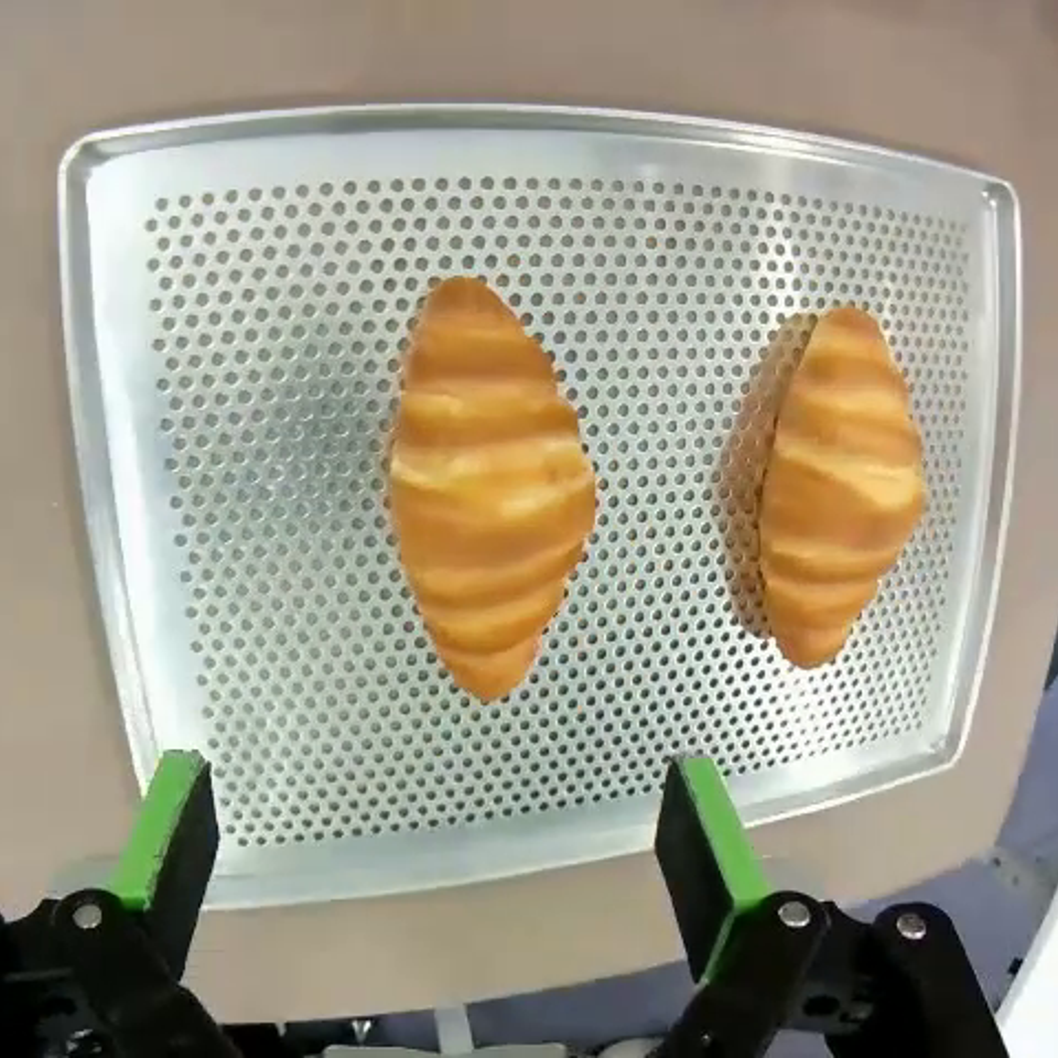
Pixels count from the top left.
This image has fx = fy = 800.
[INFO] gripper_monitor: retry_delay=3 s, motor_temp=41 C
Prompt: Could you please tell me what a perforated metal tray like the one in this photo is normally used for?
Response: It is normally used for baking or cooling food.

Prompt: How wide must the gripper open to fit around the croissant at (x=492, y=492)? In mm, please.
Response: 68

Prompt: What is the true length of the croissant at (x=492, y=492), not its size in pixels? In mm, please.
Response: 132

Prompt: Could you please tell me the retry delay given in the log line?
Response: 3 s

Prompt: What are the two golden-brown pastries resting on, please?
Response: A silver perforated tray

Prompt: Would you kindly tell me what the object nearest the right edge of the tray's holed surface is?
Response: It is a croissant with a golden-brown, ridged surface.

